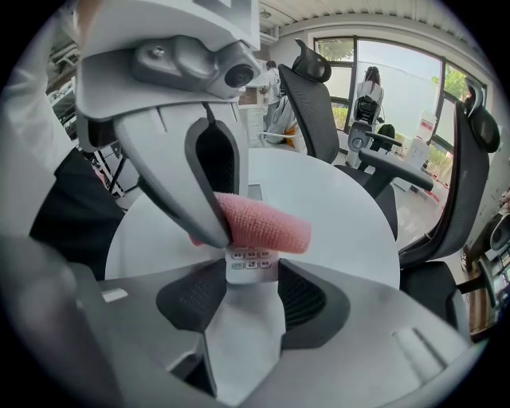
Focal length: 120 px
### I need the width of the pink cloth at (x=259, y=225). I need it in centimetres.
3.0 centimetres

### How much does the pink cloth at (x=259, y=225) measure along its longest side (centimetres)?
5.6 centimetres

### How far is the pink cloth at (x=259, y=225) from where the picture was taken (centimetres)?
7.4 centimetres

